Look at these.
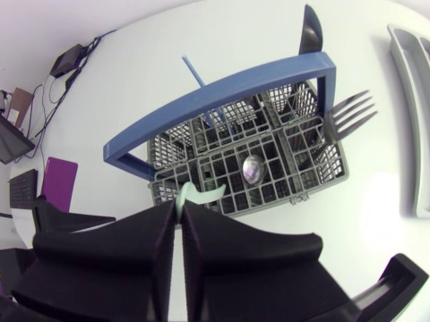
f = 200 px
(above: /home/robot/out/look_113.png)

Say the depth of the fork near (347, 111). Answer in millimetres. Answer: 122
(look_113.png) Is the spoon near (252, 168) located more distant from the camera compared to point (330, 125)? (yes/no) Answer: Yes
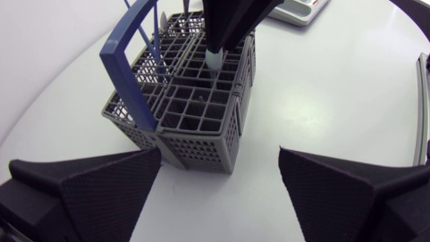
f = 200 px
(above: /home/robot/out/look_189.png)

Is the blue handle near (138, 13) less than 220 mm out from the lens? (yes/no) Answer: Yes
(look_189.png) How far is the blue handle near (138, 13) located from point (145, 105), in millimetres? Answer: 76
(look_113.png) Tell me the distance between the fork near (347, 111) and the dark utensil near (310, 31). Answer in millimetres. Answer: 62
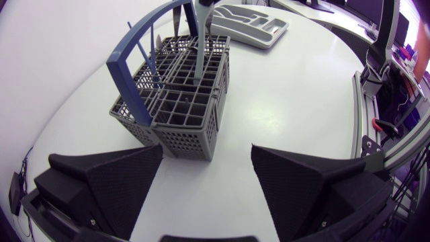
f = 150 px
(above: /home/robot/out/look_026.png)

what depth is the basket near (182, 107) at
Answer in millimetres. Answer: 182
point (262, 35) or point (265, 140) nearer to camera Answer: point (265, 140)
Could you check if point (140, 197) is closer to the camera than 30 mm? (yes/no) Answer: No
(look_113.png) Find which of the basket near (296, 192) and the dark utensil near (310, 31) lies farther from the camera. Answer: basket
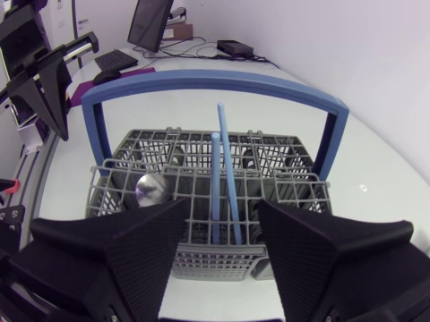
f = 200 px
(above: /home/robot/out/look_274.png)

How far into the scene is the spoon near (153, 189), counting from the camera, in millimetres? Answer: 148
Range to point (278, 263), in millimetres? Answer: 87
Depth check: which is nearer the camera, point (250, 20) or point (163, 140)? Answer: point (163, 140)
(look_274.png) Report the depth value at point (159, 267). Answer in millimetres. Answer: 84
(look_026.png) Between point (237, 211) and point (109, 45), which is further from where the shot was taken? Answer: point (109, 45)
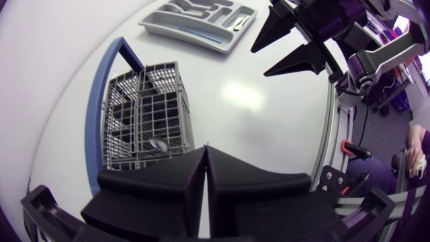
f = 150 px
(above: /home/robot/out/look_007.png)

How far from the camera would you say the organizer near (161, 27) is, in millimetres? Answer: 418
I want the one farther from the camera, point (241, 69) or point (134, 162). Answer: point (241, 69)
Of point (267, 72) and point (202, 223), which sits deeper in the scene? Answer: point (202, 223)
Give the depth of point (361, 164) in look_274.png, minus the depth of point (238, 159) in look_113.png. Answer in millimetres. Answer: 171
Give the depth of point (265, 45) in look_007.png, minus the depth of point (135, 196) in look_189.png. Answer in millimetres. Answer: 140
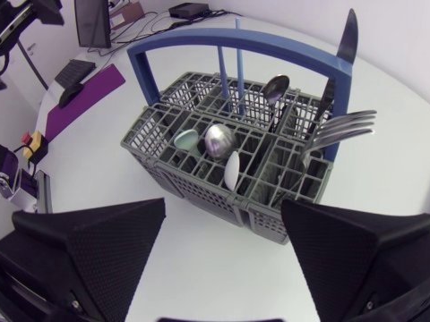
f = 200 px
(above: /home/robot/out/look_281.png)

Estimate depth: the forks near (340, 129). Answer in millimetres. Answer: 91
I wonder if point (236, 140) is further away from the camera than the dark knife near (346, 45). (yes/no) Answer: Yes
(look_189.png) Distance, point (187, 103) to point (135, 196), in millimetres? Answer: 124
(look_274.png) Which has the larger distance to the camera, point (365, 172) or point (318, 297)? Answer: point (365, 172)
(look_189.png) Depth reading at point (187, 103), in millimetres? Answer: 192
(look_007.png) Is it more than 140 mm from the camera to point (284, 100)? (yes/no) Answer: Yes
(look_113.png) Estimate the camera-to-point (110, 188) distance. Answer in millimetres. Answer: 428
